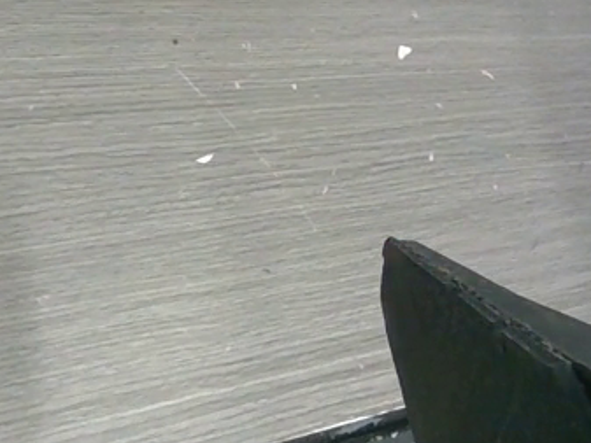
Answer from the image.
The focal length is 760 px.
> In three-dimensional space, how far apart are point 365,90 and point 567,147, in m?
Approximately 0.158 meters.
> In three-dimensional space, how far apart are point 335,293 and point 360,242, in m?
Approximately 0.032 meters.
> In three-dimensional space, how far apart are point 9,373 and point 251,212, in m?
Approximately 0.138 meters.
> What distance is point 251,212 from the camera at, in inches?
Approximately 14.8 inches.
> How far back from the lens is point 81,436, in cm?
Approximately 31.3 centimeters.
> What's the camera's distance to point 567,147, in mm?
Approximately 511 millimeters.
